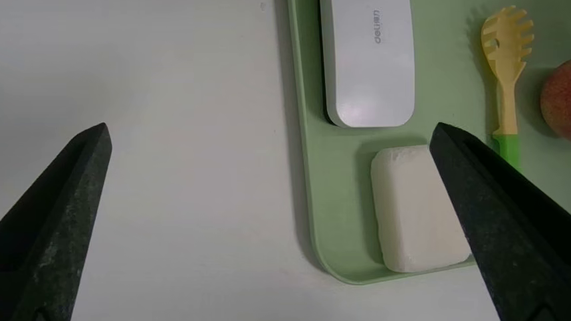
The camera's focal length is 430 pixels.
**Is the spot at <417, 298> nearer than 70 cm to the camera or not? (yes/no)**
Yes

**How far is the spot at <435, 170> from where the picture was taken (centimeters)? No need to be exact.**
31 cm

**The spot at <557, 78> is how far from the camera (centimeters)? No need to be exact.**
36 cm

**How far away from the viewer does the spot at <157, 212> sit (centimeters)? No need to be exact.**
27 cm

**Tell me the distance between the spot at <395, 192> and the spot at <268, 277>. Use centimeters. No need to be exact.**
10 cm

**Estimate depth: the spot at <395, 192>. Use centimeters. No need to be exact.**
30 cm

